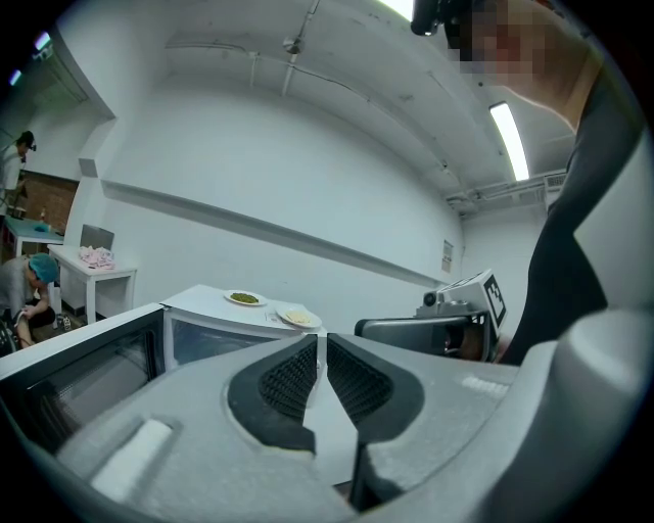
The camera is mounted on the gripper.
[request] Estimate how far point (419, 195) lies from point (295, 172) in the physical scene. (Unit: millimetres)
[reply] 1930 millimetres
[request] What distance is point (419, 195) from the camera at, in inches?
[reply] 83.1 inches
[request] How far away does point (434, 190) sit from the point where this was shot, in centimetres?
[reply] 231.4 centimetres
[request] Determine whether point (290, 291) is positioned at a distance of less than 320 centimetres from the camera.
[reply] yes
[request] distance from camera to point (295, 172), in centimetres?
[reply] 138.4 centimetres
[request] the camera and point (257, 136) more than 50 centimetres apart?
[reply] yes
